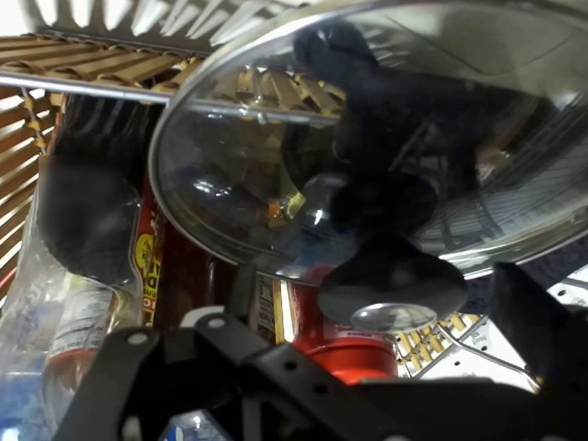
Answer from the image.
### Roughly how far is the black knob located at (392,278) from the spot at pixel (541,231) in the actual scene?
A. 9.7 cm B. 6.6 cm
A

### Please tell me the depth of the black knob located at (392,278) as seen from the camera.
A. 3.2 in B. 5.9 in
B

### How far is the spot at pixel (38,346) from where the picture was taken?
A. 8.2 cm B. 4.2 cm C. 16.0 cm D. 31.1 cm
C

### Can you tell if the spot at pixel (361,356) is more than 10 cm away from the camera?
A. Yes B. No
A

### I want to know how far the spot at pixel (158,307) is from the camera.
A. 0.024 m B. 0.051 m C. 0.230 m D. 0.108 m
C

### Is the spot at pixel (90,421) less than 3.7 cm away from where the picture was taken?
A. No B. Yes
A

